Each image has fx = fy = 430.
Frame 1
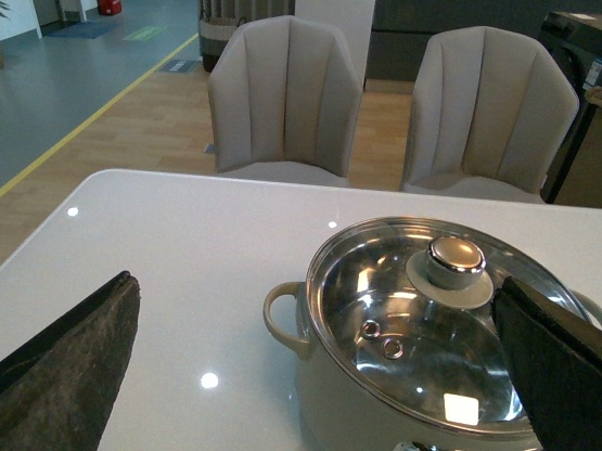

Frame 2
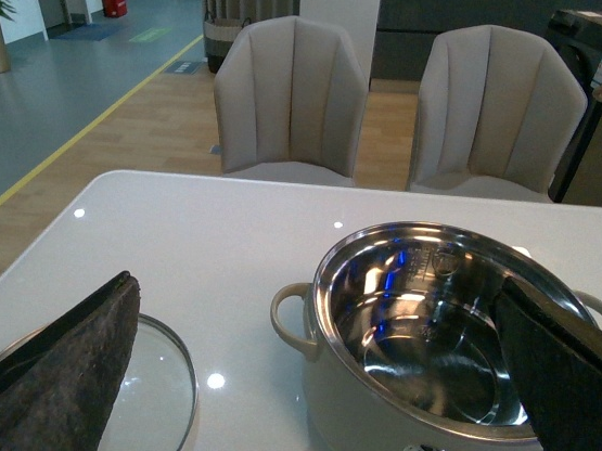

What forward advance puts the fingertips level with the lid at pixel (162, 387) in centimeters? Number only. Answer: 22.1
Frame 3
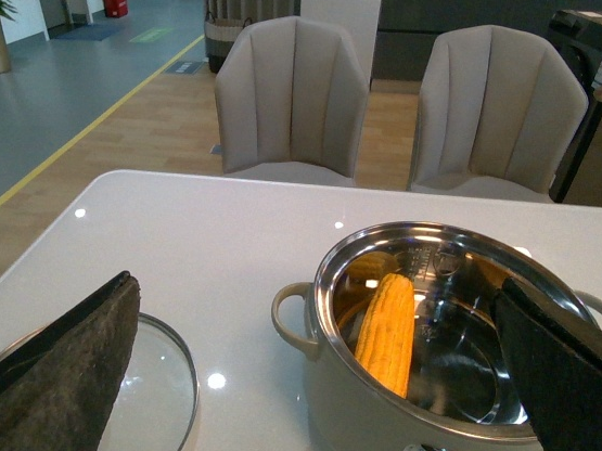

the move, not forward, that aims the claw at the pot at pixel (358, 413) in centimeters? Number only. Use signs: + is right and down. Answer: [5.7, 24.3]
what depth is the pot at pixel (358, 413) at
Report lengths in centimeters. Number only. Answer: 33.4
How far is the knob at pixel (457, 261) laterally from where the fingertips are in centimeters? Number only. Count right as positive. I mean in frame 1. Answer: 13.6
